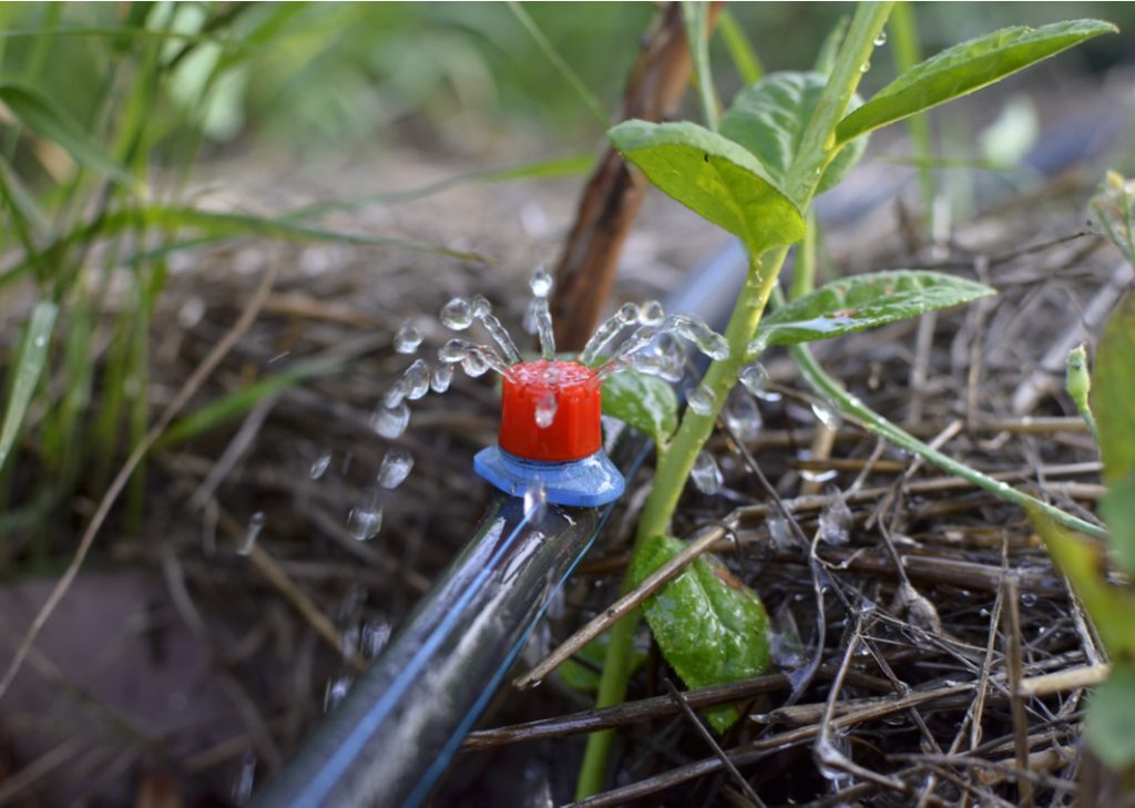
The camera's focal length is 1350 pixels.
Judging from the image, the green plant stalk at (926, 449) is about 56 mm long.
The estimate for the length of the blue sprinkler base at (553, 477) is 21 mm.
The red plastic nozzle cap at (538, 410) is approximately 14 mm in width.
